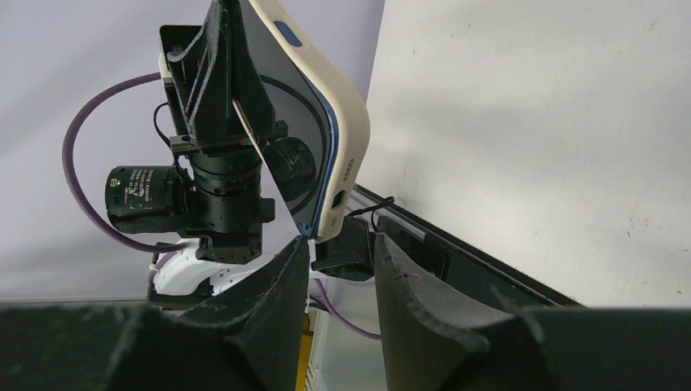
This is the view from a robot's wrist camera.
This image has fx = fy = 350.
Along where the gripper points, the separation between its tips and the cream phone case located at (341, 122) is 1.2 centimetres.
